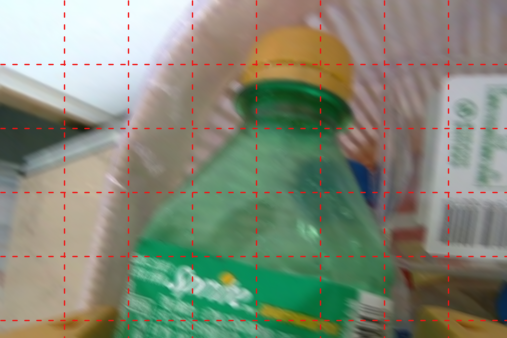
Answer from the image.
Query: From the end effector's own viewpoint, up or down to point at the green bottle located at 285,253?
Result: Up.
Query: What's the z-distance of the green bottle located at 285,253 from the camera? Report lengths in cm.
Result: 6.7 cm.
